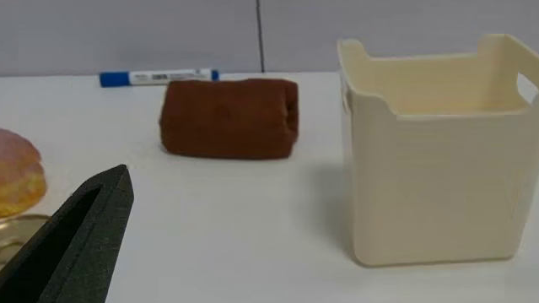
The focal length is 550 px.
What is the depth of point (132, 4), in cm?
64.9
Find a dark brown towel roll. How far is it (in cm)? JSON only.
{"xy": [230, 119], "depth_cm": 47.4}
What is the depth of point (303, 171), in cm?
47.2
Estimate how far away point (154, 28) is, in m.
0.66
